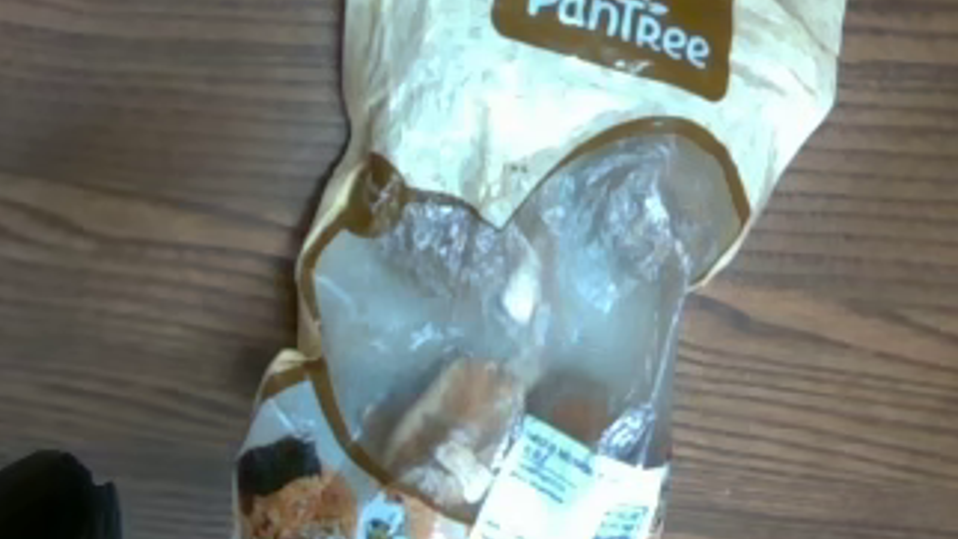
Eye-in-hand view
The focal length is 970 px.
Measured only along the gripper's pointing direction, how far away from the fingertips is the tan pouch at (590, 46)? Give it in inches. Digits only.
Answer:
7.0
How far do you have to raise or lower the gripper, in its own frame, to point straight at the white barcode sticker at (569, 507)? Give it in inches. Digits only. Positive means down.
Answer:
5.1
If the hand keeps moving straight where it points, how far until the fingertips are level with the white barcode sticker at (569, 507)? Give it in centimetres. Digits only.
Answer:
12.7
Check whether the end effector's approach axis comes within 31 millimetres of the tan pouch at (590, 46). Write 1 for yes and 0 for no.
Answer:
1
